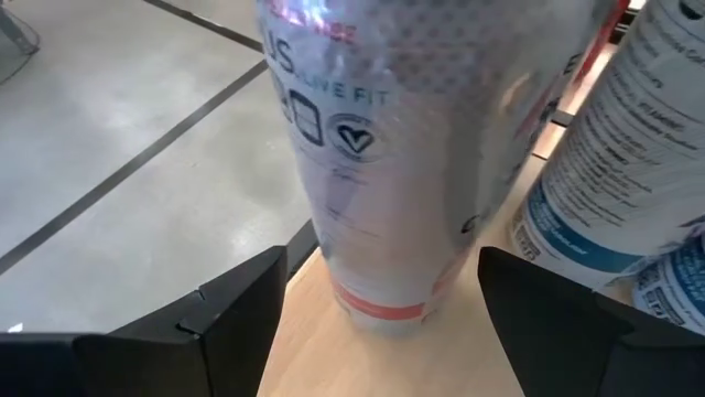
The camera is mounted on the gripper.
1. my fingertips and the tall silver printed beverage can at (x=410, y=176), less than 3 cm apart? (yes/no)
No
